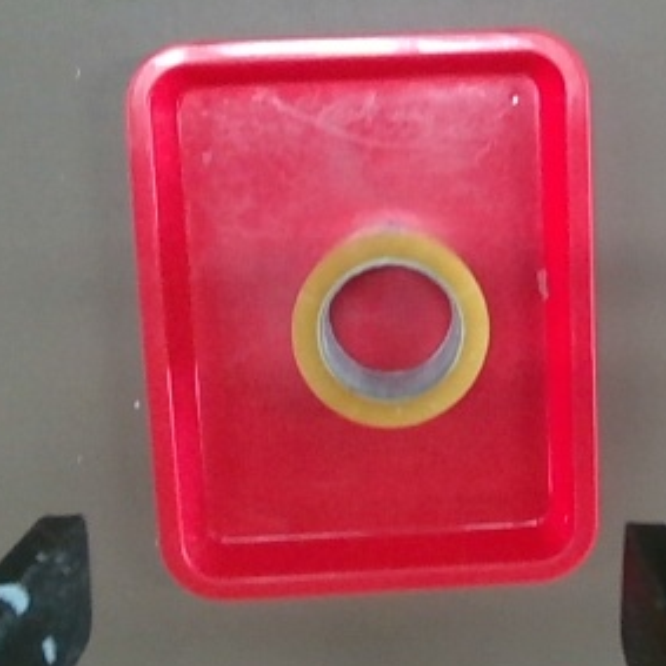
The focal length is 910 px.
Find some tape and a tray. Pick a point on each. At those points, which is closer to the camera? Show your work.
Tape: at (389, 403), depth ≈ 52.0 cm
Tray: at (231, 516), depth ≈ 57.3 cm
Compare the depths: 52.0 < 57.3
Answer: tape
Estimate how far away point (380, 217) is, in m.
0.560
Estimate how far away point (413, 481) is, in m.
0.576
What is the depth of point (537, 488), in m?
0.579
